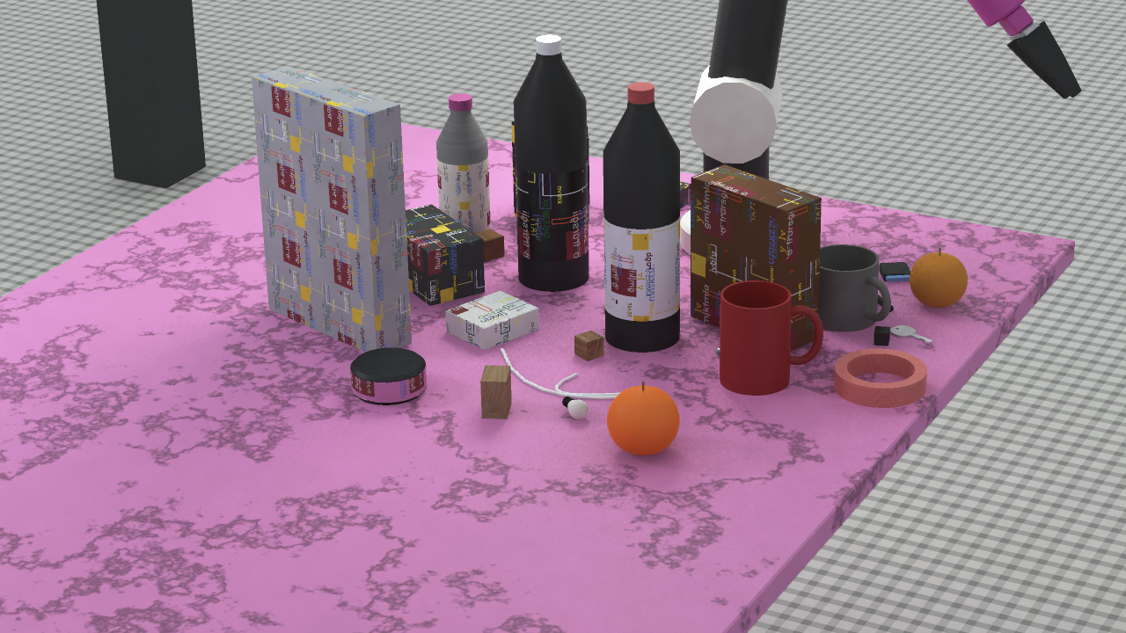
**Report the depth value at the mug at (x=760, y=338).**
Roughly 9.0 feet.

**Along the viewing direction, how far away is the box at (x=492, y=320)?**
Roughly 9.5 feet.

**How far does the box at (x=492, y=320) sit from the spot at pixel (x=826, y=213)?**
Roughly 1.9 feet.

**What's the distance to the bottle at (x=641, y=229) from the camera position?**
Roughly 9.2 feet.

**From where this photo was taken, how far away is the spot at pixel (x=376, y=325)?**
Roughly 9.4 feet.

